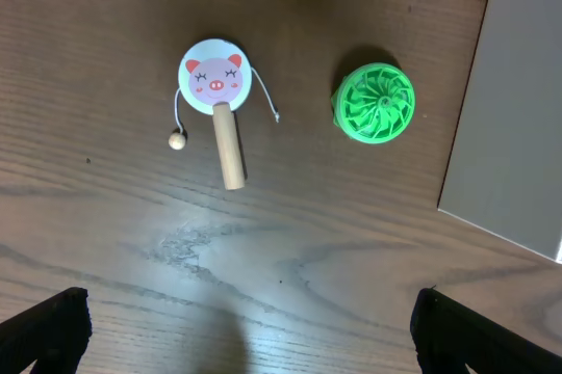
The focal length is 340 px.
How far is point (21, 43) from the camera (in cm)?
23.0
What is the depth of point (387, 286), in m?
0.271
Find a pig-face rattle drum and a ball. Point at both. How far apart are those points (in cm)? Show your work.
Pig-face rattle drum: pixel (213, 89), depth: about 22.9 cm
Ball: pixel (374, 102), depth: about 21.6 cm
Offset in the image plane: about 10.4 cm
Depth offset = 22.9 - 21.6 = 1.3 cm
Distance = sqrt(offset in the image plane^2 + depth offset^2) = sqrt(10.4^2 + 1.3^2) = 10.5 cm
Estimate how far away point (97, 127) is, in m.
0.242
